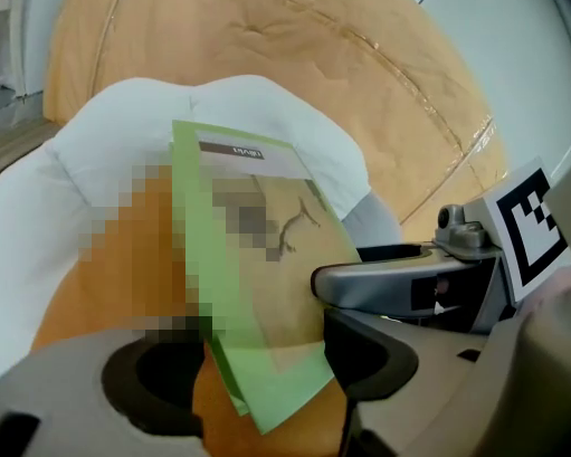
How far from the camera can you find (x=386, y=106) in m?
0.369

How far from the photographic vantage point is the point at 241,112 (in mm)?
270

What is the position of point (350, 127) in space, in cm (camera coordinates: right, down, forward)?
(18.3, -27.4, 41.7)

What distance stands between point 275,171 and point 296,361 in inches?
5.40

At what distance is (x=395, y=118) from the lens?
38.8cm

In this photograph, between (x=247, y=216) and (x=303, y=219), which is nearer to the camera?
(x=247, y=216)

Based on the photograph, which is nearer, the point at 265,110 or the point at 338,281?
the point at 338,281

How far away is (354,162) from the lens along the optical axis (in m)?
0.392

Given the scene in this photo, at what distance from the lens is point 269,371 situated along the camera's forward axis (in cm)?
7.0

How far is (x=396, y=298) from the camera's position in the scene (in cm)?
8.4

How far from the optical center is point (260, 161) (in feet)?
0.435

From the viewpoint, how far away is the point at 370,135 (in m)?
0.426

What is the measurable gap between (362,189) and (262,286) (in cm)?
40.9

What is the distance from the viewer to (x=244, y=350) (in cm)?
6.9

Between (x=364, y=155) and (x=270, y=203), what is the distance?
0.462 meters

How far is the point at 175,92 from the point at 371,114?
0.466 meters

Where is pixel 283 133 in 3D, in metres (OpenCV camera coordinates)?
(-0.001, -0.191, 0.314)

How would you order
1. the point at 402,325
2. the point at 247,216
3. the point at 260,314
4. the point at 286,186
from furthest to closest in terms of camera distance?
the point at 286,186
the point at 247,216
the point at 260,314
the point at 402,325

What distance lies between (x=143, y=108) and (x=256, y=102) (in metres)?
0.202

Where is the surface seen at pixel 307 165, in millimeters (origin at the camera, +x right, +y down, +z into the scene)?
(49, -133, 350)

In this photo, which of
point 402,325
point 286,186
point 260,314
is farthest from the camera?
point 286,186

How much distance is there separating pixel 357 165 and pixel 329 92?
203 mm
